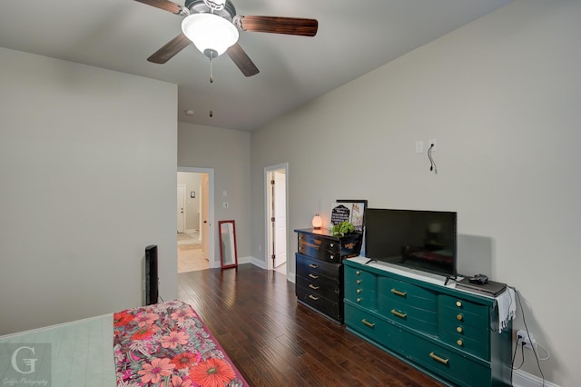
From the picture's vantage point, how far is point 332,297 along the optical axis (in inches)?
123

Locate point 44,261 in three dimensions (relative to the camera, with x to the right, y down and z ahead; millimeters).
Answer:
(-2637, 724, 2771)

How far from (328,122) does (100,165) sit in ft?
9.92

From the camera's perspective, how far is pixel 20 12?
2148 mm

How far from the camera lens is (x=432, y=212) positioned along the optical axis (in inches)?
89.7

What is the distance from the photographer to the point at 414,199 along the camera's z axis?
2.76m

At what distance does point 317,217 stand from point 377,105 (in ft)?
5.70

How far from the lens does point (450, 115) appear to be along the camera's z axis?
247 centimetres

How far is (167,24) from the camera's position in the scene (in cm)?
231

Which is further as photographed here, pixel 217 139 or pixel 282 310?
pixel 217 139

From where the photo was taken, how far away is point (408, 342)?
2297 mm

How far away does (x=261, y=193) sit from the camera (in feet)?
18.6

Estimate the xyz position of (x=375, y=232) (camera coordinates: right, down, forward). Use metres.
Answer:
(0.91, 0.42, 2.79)

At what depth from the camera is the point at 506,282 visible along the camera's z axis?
6.87ft

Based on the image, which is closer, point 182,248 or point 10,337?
point 10,337

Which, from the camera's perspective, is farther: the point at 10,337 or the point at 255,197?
the point at 255,197

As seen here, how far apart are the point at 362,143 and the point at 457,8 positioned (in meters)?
1.56

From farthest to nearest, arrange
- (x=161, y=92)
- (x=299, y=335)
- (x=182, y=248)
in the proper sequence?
(x=182, y=248)
(x=161, y=92)
(x=299, y=335)

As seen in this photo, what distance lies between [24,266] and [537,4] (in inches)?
204

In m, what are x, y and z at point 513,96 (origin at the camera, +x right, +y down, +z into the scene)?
(1.79, -0.78, 2.08)

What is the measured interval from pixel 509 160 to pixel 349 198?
1.77 m

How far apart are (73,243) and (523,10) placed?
4.78 meters

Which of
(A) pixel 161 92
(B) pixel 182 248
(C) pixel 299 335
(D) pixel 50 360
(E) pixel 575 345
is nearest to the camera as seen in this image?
(D) pixel 50 360
